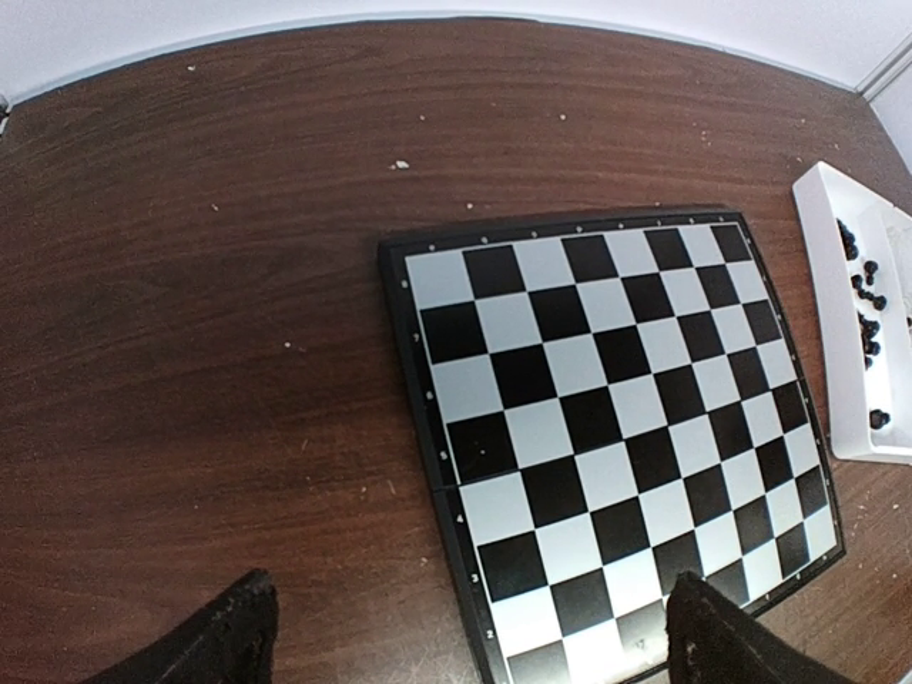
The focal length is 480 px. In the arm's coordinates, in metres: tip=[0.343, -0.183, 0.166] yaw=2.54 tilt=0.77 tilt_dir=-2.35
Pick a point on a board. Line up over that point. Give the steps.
Board: at (616, 419)
Where the gripper would land: (425, 550)
Gap right in the picture ≈ 0.104 m
Gap up in the picture ≈ 0.070 m
Picture right, in the arm's axes = (cos(yaw), sin(yaw)) = (cos(2.54), sin(2.54)) = (-0.824, 0.566)
Picture up, in the arm's axes = (-sin(yaw), cos(yaw)) = (-0.566, -0.824)
Move = gap right · picture right + gap up · picture up = 0.104 · (-0.824, 0.566) + 0.070 · (-0.566, -0.824) = (-0.125, 0.001) m
New position = tip + move = (0.343, -0.183) + (-0.125, 0.001) = (0.218, -0.182) m
Distance to move = √((-0.125)² + 0.001²) = 0.125 m
Lined up before the move (within 0.02 m)? 0.125 ≥ 0.02, so no
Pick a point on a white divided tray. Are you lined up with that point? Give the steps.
White divided tray: at (818, 195)
Where the gripper would land: (425, 550)
Gap right in the picture ≈ 0.337 m
Gap up in the picture ≈ 0.268 m
Picture right, in the arm's axes = (cos(yaw), sin(yaw)) = (cos(2.54), sin(2.54)) = (-0.824, 0.566)
Picture up, in the arm's axes = (-sin(yaw), cos(yaw)) = (-0.566, -0.824)
Move = gap right · picture right + gap up · picture up = 0.337 · (-0.824, 0.566) + 0.268 · (-0.566, -0.824) = (-0.429, -0.030) m
New position = tip + move = (0.343, -0.183) + (-0.429, -0.030) = (-0.086, -0.213) m
Distance to move = √((-0.429)² + (-0.030)²) = 0.430 m
Lined up (within 0.02 m)? 0.430 ≥ 0.02, so no
